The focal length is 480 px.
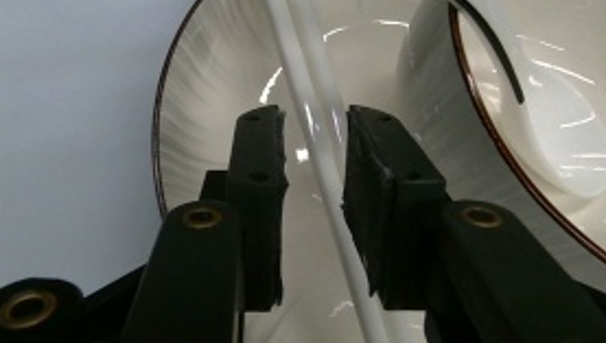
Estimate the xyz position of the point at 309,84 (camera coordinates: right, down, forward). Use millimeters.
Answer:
(2, -22, 117)

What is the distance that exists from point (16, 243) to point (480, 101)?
0.128 metres

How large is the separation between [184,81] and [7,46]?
0.219 ft

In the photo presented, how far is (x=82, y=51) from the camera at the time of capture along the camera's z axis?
15.8cm

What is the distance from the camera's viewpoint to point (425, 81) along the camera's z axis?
0.113 metres

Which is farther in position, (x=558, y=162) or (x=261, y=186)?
(x=558, y=162)

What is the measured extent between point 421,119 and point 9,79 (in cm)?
12.9

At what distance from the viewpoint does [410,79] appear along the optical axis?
0.403 feet

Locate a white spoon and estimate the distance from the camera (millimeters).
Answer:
(486,25), 106 millimeters

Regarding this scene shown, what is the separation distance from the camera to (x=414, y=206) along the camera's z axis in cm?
7.7

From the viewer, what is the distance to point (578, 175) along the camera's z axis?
6.20 inches

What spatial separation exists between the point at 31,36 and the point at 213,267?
0.449 feet

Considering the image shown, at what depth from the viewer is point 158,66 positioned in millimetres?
164

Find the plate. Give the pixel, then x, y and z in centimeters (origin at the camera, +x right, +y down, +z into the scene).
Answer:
(202,90), at (-3.1, -2.5, 14.5)

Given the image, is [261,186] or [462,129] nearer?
[261,186]

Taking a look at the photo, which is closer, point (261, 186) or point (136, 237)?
point (261, 186)

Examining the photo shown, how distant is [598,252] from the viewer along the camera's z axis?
9.4cm

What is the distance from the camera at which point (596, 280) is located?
0.096 m

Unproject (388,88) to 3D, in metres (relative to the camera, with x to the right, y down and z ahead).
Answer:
(0.032, -0.032, 0.180)

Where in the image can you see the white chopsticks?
(300, 71)
